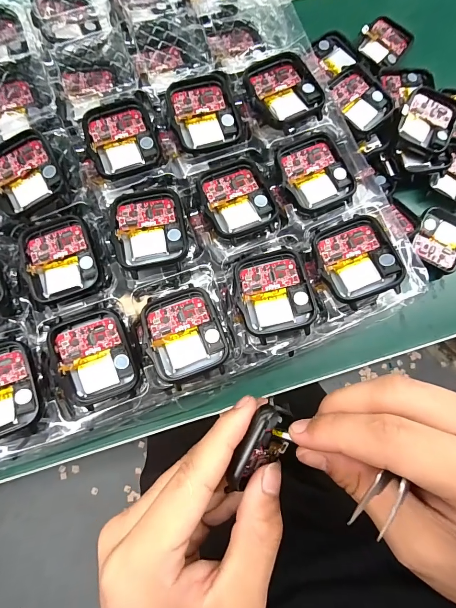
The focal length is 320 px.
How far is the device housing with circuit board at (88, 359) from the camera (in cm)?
16.3
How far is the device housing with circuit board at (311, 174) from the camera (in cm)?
18.7
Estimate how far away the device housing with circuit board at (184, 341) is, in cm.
16.3
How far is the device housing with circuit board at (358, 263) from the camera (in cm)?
17.1
